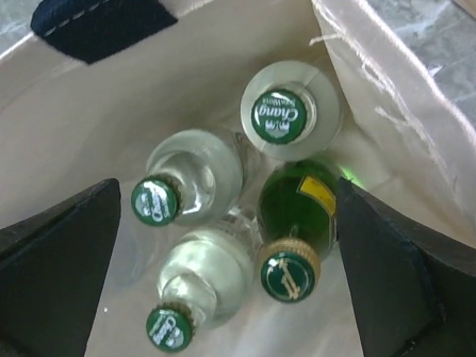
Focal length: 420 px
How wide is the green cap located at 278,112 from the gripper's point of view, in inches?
My estimate is 1in.
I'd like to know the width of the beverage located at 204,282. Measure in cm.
Maybe 6cm.
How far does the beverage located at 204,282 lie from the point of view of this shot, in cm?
That's 26cm.
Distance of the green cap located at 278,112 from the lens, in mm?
Estimated at 201mm.
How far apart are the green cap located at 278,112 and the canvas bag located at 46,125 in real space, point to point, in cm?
Somewhere around 11cm.
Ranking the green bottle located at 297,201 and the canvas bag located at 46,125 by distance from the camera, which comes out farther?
The green bottle, by depth.
